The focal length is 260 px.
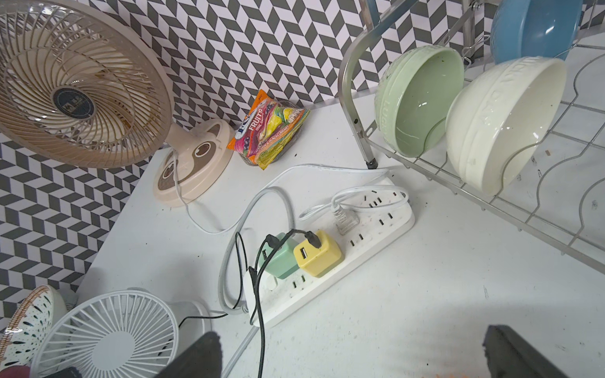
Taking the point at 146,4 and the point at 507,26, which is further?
the point at 146,4

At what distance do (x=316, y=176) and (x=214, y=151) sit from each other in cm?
25.7

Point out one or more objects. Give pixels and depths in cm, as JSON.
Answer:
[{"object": "power strip", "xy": [368, 243], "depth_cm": 30.8}]

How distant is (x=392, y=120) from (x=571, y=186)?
19.0 centimetres

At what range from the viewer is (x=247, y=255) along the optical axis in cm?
40.1

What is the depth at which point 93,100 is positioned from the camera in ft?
1.490

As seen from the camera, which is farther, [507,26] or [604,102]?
[604,102]

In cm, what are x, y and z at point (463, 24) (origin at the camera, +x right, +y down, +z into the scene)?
(22.3, -21.3, 34.2)

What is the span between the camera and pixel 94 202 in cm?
70.2

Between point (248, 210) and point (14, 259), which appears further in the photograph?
point (14, 259)

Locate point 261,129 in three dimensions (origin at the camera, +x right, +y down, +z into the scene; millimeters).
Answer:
(-71, -100, 478)

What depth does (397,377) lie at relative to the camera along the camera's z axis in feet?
0.805

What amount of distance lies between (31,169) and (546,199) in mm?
910

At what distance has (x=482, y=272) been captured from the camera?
24.9 cm

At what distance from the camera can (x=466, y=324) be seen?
0.778 feet

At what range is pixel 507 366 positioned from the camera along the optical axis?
0.236ft

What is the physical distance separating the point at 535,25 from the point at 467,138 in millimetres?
178

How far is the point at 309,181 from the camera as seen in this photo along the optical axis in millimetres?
412
